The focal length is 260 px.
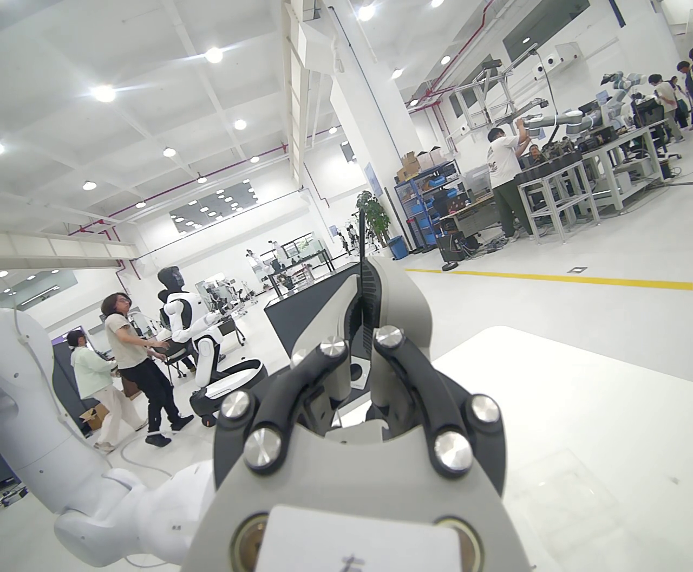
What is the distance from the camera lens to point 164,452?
7.660 feet

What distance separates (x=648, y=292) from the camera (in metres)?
1.557

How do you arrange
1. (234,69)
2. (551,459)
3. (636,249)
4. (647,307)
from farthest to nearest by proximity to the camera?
(234,69) > (636,249) > (647,307) > (551,459)

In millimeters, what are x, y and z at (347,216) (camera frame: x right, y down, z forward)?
(-245, -1410, 6622)

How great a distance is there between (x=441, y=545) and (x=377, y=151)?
469.1 centimetres

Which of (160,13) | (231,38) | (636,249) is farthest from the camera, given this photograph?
(231,38)

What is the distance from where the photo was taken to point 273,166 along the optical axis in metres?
6.658

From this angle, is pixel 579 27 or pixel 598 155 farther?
pixel 579 27

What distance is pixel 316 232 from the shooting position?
6637 millimetres

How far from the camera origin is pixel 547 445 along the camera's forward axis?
402mm

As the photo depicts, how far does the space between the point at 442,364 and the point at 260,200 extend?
683.8cm

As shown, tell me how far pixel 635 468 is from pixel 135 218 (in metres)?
8.061

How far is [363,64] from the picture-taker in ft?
13.686

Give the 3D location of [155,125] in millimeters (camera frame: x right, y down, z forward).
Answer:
(-3281, -2352, 3861)

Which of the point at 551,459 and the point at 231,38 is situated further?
the point at 231,38

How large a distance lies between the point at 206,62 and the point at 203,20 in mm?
604

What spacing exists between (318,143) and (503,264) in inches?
212.81

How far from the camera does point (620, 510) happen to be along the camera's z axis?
277 mm

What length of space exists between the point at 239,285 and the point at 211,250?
1127 mm

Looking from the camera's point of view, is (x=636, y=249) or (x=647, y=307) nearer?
(x=647, y=307)

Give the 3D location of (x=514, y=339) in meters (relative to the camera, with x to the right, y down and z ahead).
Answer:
(0.420, 0.182, 0.694)

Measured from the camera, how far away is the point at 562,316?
5.816 feet

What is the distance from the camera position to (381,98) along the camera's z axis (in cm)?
425.8
